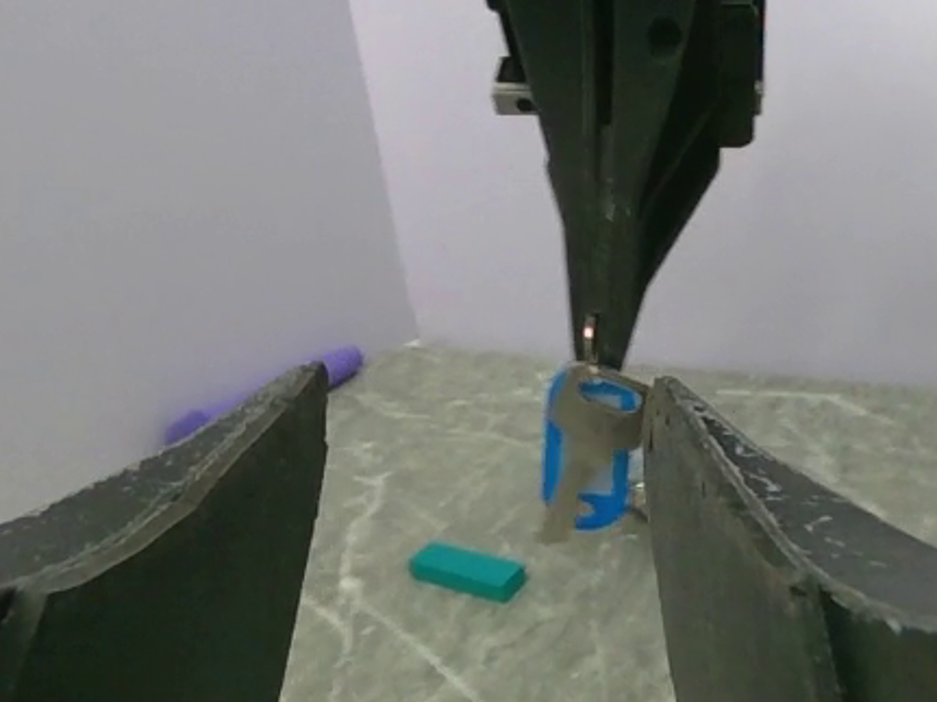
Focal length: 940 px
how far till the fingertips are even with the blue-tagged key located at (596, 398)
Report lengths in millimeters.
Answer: ~41 millimeters
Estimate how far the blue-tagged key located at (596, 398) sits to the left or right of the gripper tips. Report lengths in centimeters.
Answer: 2.4 centimeters to the right
